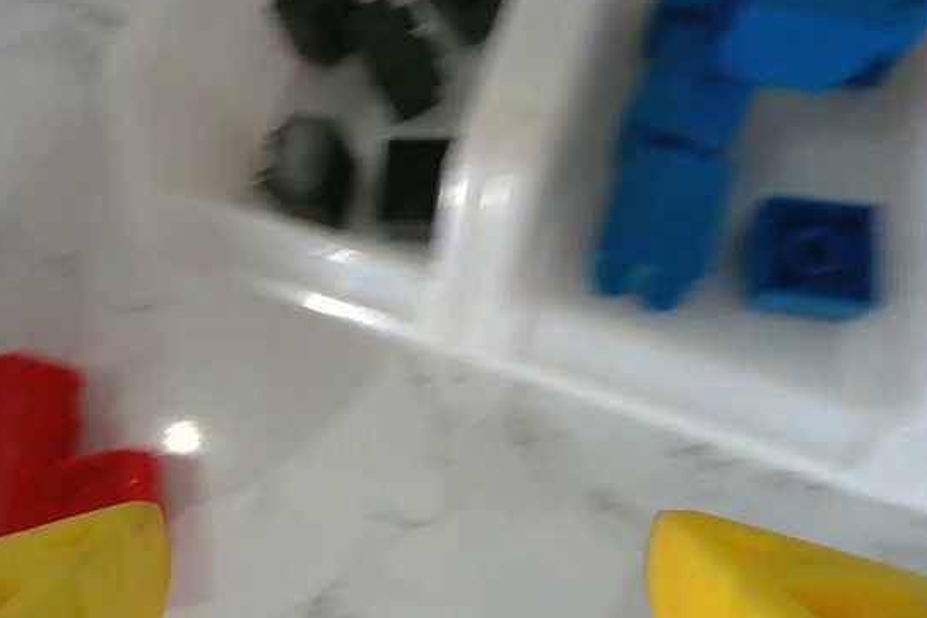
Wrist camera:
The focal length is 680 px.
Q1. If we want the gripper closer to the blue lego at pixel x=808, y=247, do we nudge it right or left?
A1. right

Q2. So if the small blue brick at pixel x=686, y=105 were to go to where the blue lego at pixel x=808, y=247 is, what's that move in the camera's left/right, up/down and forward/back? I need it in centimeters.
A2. 3.2 right, 4.4 down, 0.9 back

